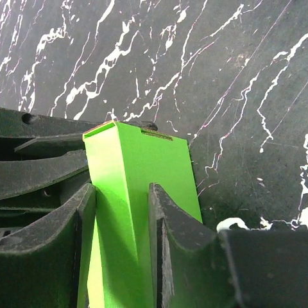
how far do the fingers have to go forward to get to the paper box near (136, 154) 0.016 m
